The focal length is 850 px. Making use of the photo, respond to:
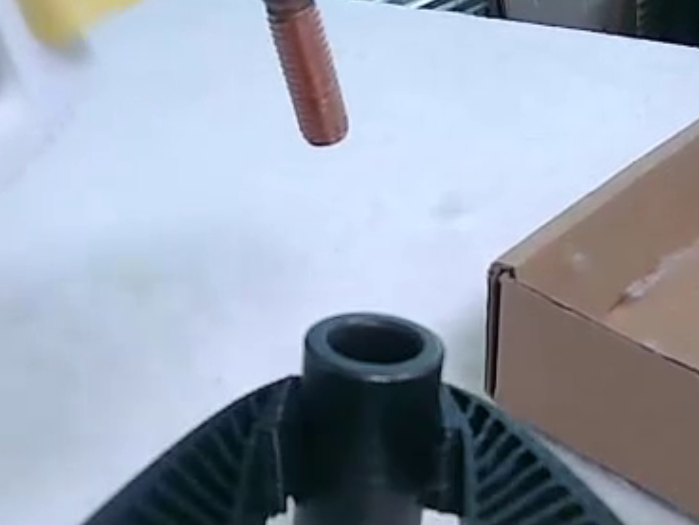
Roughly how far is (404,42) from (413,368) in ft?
1.271

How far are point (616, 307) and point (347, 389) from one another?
0.140 meters

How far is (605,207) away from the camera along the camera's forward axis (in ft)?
0.711

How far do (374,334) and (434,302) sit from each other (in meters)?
0.130

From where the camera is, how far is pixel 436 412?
0.412 feet

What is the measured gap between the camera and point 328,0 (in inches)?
22.51

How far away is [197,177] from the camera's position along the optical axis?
0.360 m

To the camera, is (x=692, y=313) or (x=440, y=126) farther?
(x=440, y=126)

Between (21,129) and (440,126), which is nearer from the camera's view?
(21,129)

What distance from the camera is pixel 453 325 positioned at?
253 mm

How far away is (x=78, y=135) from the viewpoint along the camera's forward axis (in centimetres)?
41.0

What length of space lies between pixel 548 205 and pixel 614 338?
5.43 inches

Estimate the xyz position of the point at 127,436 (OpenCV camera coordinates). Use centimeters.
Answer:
(-5.8, 4.6, 22.7)

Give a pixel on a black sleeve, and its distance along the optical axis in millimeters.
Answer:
(362,436), 121 millimeters

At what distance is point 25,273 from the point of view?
0.306 metres

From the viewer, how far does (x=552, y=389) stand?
201mm

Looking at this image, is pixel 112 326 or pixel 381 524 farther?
pixel 112 326

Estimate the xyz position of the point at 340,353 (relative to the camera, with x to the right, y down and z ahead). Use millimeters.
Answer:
(-1, 14, 135)
